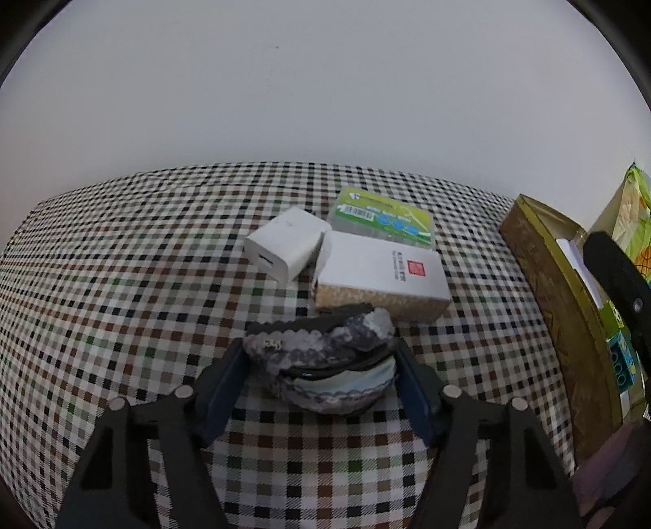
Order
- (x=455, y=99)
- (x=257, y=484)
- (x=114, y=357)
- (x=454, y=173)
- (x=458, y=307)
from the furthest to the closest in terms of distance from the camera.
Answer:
(x=454, y=173) > (x=455, y=99) > (x=458, y=307) > (x=114, y=357) > (x=257, y=484)

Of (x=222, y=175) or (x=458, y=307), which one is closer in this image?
(x=458, y=307)

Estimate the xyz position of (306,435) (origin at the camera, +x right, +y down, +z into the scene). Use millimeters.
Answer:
(-6, 82, 109)

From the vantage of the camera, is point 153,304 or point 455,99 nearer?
point 153,304

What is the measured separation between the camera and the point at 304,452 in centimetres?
10.3

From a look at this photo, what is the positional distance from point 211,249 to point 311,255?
0.278 ft

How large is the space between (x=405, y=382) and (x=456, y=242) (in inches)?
7.51

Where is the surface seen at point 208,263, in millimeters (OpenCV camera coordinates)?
(-86, -9, 181)

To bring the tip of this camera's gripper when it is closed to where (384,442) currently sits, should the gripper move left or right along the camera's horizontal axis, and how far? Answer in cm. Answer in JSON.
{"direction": "right", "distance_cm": 3.5}

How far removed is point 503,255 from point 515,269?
22 mm

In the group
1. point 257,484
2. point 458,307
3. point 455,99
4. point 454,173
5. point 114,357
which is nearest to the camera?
point 257,484

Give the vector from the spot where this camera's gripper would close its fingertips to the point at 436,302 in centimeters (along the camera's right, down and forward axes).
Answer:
(7.4, -1.8, 1.4)

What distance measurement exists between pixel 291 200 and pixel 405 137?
0.186m

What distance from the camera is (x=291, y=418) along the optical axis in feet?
0.375

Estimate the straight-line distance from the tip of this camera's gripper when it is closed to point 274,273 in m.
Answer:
0.064

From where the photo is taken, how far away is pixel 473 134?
27.3 centimetres

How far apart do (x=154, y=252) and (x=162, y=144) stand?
191 mm

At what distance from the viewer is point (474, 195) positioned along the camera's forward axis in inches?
12.33

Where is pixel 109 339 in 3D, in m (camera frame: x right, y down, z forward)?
(-0.151, 0.046, 0.127)

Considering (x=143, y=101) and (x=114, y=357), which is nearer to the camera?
(x=114, y=357)

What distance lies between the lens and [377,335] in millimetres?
95

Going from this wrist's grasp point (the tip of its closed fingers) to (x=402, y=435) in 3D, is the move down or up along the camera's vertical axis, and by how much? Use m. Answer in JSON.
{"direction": "down", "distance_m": 0.053}

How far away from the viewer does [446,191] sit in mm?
301

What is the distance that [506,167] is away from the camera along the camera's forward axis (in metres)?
0.310

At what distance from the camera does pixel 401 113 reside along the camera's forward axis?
25.9cm

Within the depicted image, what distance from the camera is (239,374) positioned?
9.6 centimetres

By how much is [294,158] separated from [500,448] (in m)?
0.342
